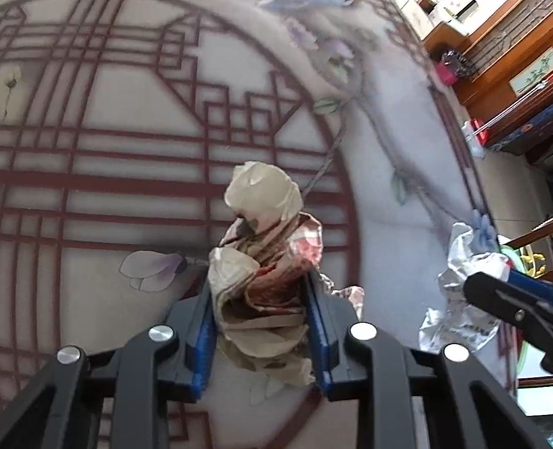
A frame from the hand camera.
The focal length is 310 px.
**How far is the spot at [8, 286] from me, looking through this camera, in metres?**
0.122 metres.

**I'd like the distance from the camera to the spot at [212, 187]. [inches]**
7.5 inches.

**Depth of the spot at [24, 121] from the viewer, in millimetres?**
148 millimetres.

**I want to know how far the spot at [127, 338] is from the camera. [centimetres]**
14.5 centimetres.

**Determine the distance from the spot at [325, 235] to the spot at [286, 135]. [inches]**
3.1 inches.

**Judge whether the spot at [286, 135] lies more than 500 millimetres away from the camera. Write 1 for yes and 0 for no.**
0

